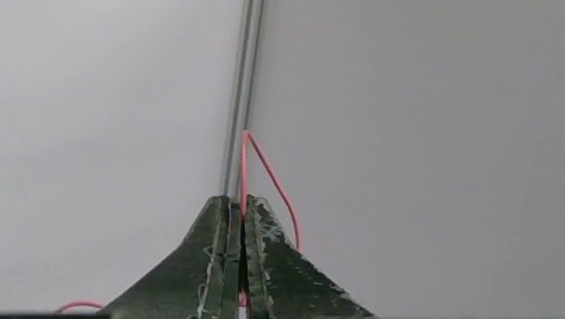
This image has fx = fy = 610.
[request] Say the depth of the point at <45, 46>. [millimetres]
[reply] 620 millimetres
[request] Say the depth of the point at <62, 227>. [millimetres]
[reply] 701 millimetres
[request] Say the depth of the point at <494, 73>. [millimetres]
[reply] 776 millimetres
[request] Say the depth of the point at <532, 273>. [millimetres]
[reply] 784 millimetres
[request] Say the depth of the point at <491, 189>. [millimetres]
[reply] 794 millimetres
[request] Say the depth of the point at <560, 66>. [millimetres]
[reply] 740 millimetres
